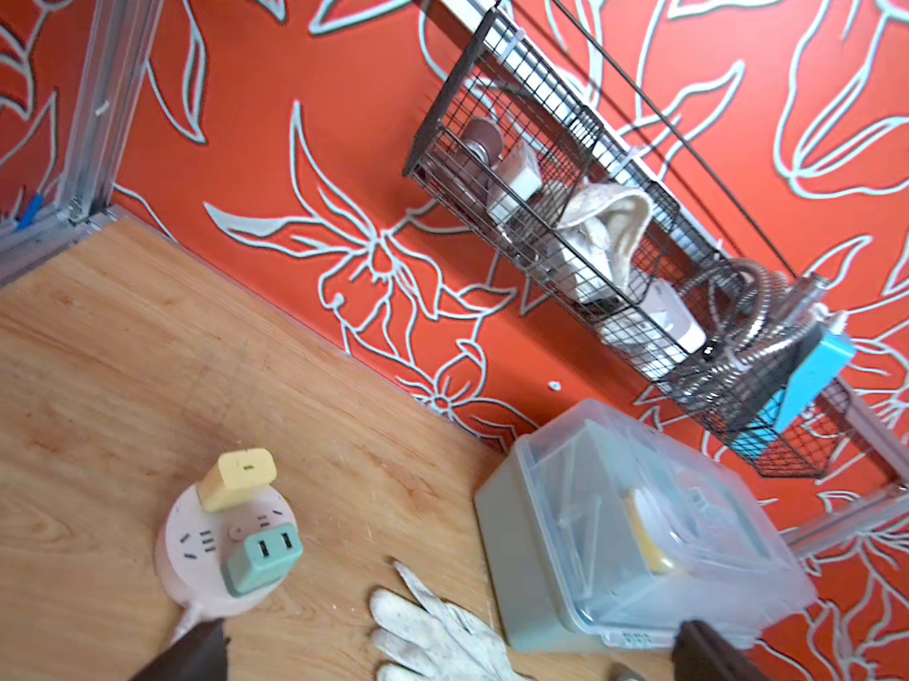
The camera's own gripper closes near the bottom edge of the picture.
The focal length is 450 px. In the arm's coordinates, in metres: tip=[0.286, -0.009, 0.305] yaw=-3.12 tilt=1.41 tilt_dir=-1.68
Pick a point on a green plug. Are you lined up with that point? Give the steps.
Green plug: at (261, 558)
Going straight down, the gripper lands: below the picture
Offset right in the picture: about 0.012 m
Offset up in the picture: about 0.131 m
Picture right, in the arm's axes = (cos(yaw), sin(yaw)) = (cos(-3.12), sin(-3.12)) = (-1.000, -0.022)
Picture up, in the arm's axes = (-sin(yaw), cos(yaw)) = (0.022, -1.000)
Move = offset right * picture right + offset up * picture up = 0.012 * (-1.000, -0.022) + 0.131 * (0.022, -1.000) = (-0.009, -0.131) m
New position = tip + move = (0.286, -0.009) + (-0.009, -0.131) = (0.277, -0.140) m
Distance to move = sqrt((-0.009)^2 + (-0.131)^2) = 0.131 m
Lined up (within 0.02 m)? 0.131 >= 0.02, so no
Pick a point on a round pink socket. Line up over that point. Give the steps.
Round pink socket: at (206, 548)
Going straight down, the gripper lands: below the picture
Offset right in the picture: about -0.018 m
Offset up in the picture: about 0.148 m
Picture right, in the arm's axes = (cos(yaw), sin(yaw)) = (cos(-3.12), sin(-3.12)) = (-1.000, -0.022)
Picture up, in the arm's axes = (-sin(yaw), cos(yaw)) = (0.022, -1.000)
Move = offset right * picture right + offset up * picture up = -0.018 * (-1.000, -0.022) + 0.148 * (0.022, -1.000) = (0.021, -0.148) m
New position = tip + move = (0.286, -0.009) + (0.021, -0.148) = (0.307, -0.157) m
Distance to move = sqrt(0.021^2 + (-0.148)^2) = 0.149 m
Lined up before moving (within 0.02 m)? 0.149 >= 0.02, so no
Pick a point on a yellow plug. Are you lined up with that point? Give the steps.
Yellow plug: at (237, 479)
Going straight down, the gripper lands: below the picture
Offset right in the picture: about -0.022 m
Offset up in the picture: about 0.180 m
Picture right, in the arm's axes = (cos(yaw), sin(yaw)) = (cos(-3.12), sin(-3.12)) = (-1.000, -0.022)
Picture up, in the arm's axes = (-sin(yaw), cos(yaw)) = (0.022, -1.000)
Move = offset right * picture right + offset up * picture up = -0.022 * (-1.000, -0.022) + 0.180 * (0.022, -1.000) = (0.026, -0.180) m
New position = tip + move = (0.286, -0.009) + (0.026, -0.180) = (0.312, -0.189) m
Distance to move = sqrt(0.026^2 + (-0.180)^2) = 0.182 m
Lined up (within 0.02 m)? 0.182 >= 0.02, so no
